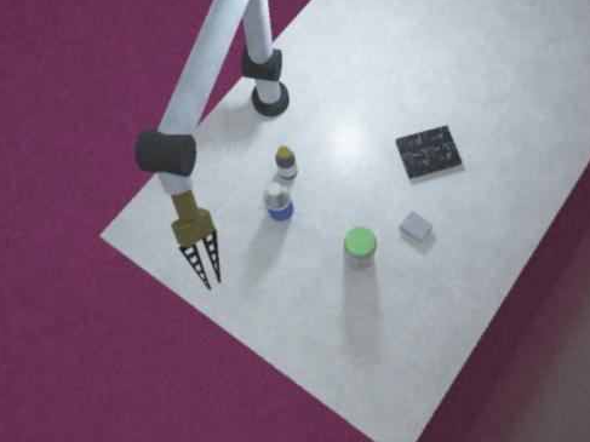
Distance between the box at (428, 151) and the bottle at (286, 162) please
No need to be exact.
Roughly 36 cm
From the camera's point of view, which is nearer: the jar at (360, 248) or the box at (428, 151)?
The jar
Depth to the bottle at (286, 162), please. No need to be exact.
Roughly 124 cm
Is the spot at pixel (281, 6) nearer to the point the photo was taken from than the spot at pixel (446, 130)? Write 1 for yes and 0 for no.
0
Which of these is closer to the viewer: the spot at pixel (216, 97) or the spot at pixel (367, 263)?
The spot at pixel (367, 263)
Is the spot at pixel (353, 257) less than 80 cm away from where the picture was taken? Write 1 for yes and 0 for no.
0
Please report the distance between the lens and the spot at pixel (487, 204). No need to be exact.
Roughly 124 cm
